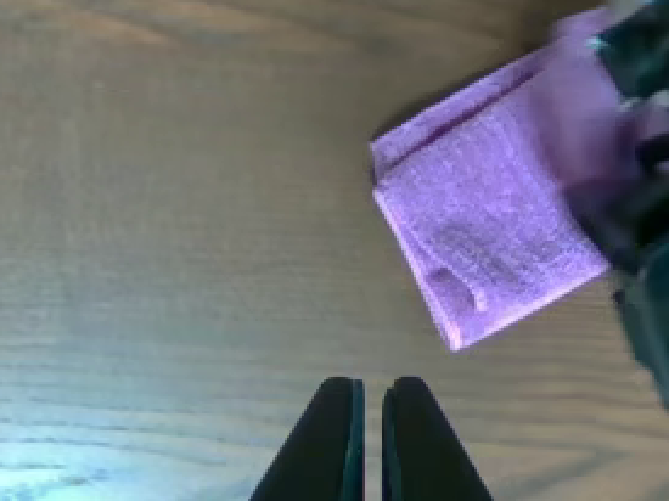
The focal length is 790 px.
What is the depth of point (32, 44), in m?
0.342
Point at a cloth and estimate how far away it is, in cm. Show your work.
Pixel: (485, 164)
Edges: (469, 86), (591, 279)
Apparent size = sqrt((591 - 469)**2 + (279 - 86)**2) = 228 px
Real size ~ 10.3 cm
Depth = focal length * real size / apparent size = 790 * 10.3 / 228 = 35.7 cm
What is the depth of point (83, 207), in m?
0.336
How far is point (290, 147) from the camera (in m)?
0.356
